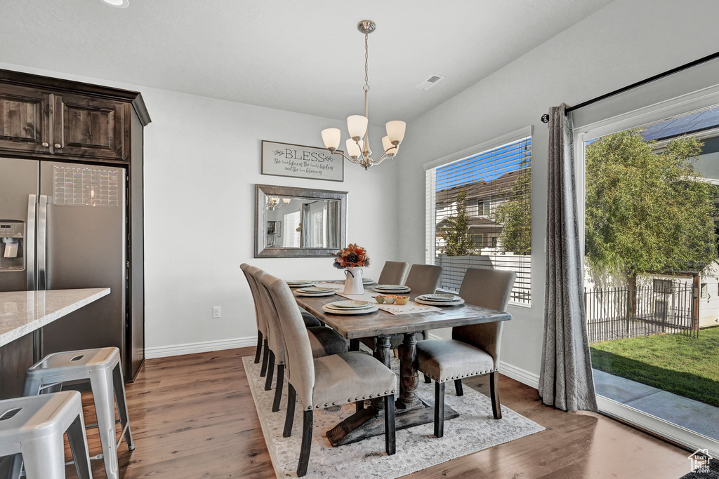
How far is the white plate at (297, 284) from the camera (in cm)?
310.4
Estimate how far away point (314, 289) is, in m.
2.736
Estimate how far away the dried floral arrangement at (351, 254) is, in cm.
258.6
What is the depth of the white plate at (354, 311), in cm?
201.2
